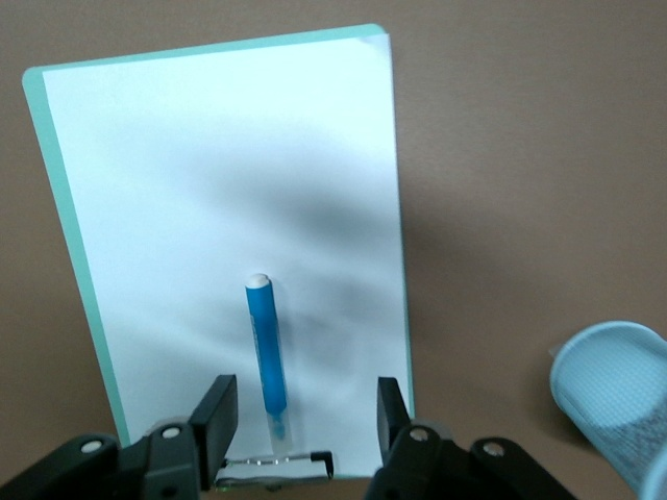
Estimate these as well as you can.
* **width (the clipboard):** 22.1 cm
